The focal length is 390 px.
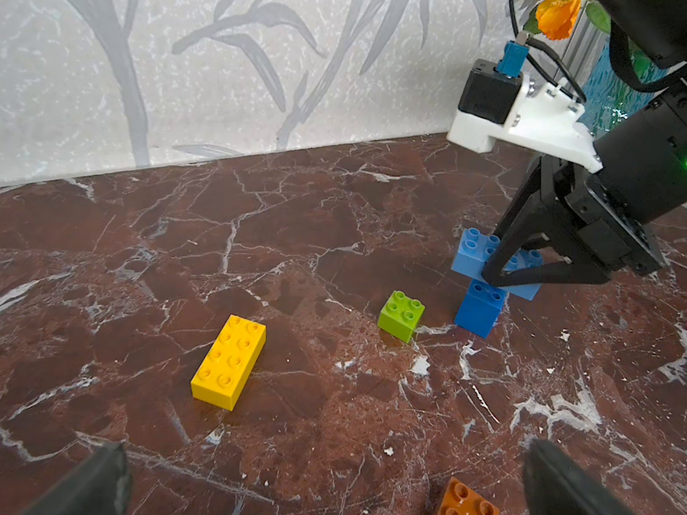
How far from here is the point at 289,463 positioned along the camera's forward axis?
0.27 meters

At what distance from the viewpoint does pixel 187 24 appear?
1.519 ft

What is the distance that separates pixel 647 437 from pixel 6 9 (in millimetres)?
698

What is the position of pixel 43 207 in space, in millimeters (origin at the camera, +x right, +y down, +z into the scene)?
(-331, -52, 418)

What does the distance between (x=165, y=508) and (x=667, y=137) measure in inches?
13.85

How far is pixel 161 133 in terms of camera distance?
525mm

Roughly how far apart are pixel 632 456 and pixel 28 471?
423 mm

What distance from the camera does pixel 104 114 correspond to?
0.48 metres

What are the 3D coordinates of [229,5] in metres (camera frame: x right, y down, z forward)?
(-0.143, -0.296, 0.473)

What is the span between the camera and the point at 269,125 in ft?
1.94

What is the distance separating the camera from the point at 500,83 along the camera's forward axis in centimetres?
23.9

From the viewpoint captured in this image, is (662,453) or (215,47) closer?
(662,453)

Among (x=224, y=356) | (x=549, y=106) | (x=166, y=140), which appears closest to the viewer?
(x=549, y=106)

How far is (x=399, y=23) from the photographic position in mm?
595

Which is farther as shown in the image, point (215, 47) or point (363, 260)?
point (215, 47)

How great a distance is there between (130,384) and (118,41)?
1.223ft

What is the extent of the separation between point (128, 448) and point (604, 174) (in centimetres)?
34.4

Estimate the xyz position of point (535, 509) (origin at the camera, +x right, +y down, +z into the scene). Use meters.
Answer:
(0.044, 0.054, 0.095)

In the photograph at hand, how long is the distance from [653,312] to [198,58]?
60.0 centimetres

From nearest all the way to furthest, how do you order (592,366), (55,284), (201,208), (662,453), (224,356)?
(224,356) → (662,453) → (55,284) → (592,366) → (201,208)

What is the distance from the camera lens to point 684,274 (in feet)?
1.65

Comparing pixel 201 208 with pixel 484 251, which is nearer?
pixel 484 251

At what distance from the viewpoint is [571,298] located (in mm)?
438
